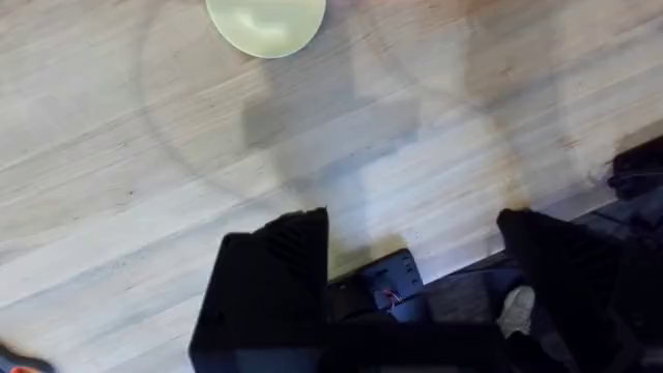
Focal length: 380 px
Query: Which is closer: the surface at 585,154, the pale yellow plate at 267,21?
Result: The pale yellow plate at 267,21
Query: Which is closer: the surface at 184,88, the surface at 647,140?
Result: The surface at 184,88
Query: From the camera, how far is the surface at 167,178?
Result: Approx. 0.420 m
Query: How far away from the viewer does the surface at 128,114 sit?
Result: Approx. 0.390 m
